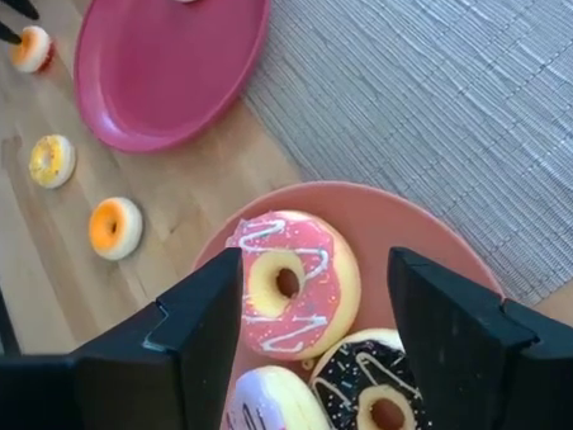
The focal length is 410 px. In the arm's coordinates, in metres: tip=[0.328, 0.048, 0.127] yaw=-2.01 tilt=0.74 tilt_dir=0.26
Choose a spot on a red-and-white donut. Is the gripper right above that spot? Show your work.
Red-and-white donut: at (288, 240)
Going straight down, the gripper lands at: (428, 273)
Offset right in the picture ~ -0.064 m
Offset up in the picture ~ 0.018 m
Picture right, in the arm's axes = (cos(yaw), sin(yaw)) = (cos(-2.01), sin(-2.01)) = (-0.425, -0.905)
Picture up, in the arm's axes = (-sin(yaw), cos(yaw)) = (0.905, -0.425)
Move = offset right * picture right + offset up * picture up = -0.064 * (-0.425, -0.905) + 0.018 * (0.905, -0.425) = (0.043, 0.050) m
Goal = tip + move = (0.328, 0.048) + (0.043, 0.050) = (0.371, 0.098) m
Distance to move = sqrt(0.043**2 + 0.050**2) = 0.066 m
Lined up (within 0.02 m)? 0.066 >= 0.02, so no
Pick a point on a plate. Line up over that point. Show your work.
Plate: at (166, 51)
Going straight down, the gripper lands at: (428, 273)
Offset right in the picture ~ -0.192 m
Offset up in the picture ~ 0.180 m
Picture right, in the arm's axes = (cos(yaw), sin(yaw)) = (cos(-2.01), sin(-2.01)) = (-0.425, -0.905)
Picture up, in the arm's axes = (-sin(yaw), cos(yaw)) = (0.905, -0.425)
Move = offset right * picture right + offset up * picture up = -0.192 * (-0.425, -0.905) + 0.180 * (0.905, -0.425) = (0.244, 0.097) m
Goal = tip + move = (0.328, 0.048) + (0.244, 0.097) = (0.572, 0.145) m
Distance to move = sqrt(0.244**2 + 0.097**2) = 0.263 m
Lined up before the move (within 0.02 m)? 0.263 >= 0.02, so no
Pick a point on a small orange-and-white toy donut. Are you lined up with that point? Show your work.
Small orange-and-white toy donut: at (115, 220)
Going straight down, the gripper lands at: (428, 273)
Offset right in the picture ~ -0.225 m
Offset up in the picture ~ 0.042 m
Picture right, in the arm's axes = (cos(yaw), sin(yaw)) = (cos(-2.01), sin(-2.01)) = (-0.425, -0.905)
Picture up, in the arm's axes = (-sin(yaw), cos(yaw)) = (0.905, -0.425)
Move = offset right * picture right + offset up * picture up = -0.225 * (-0.425, -0.905) + 0.042 * (0.905, -0.425) = (0.134, 0.186) m
Goal = tip + move = (0.328, 0.048) + (0.134, 0.186) = (0.462, 0.234) m
Distance to move = sqrt(0.134**2 + 0.186**2) = 0.229 m
Lined up (within 0.02 m)? 0.229 >= 0.02, so no
